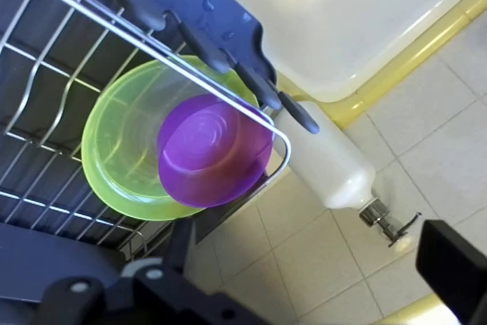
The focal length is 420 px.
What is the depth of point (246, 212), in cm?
67.8
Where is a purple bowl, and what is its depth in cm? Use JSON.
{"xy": [215, 149], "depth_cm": 45.6}
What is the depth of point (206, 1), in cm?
38.2
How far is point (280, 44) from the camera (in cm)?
54.1
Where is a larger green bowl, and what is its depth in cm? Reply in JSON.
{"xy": [118, 149], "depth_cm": 41.4}
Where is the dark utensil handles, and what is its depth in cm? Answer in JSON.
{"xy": [257, 83], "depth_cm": 33.3}
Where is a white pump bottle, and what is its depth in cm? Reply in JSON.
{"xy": [334, 160], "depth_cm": 47.6}
